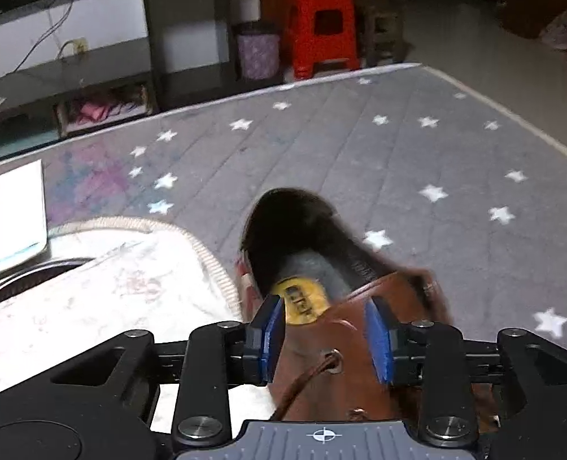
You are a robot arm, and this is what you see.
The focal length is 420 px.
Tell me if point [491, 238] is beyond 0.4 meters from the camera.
No
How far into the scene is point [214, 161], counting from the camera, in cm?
42.1 centimeters
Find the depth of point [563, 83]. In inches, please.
84.2 inches
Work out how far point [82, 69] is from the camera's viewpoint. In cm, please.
173.1 centimeters
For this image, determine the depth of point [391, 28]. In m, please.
2.122 meters
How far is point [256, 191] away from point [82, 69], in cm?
179.6 centimeters
